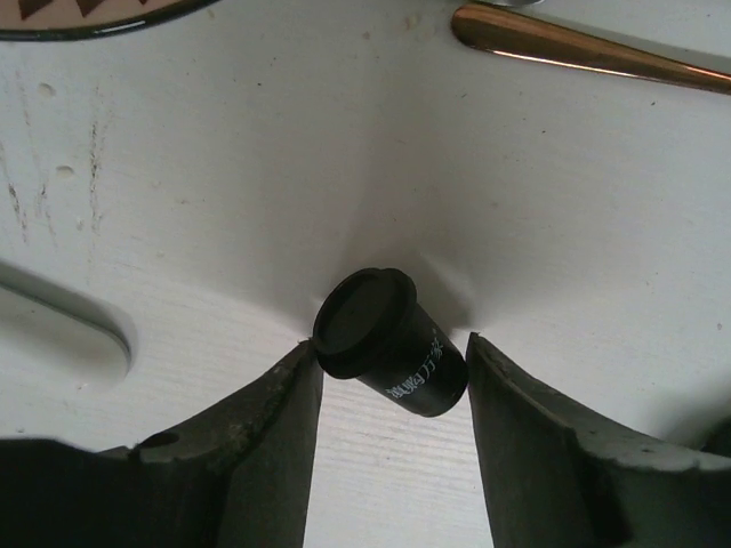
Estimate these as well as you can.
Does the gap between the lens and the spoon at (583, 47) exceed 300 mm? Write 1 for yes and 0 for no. 0
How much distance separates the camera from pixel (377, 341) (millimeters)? Close to 122 mm.
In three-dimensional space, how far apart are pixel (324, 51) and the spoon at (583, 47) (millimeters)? Estimated: 68 mm.
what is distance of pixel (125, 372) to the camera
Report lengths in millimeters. 153 mm from the camera.
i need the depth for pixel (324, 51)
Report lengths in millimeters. Approximately 120 mm.
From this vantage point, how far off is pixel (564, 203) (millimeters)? Around 134 mm.
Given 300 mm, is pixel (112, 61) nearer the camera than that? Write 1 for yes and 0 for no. 1
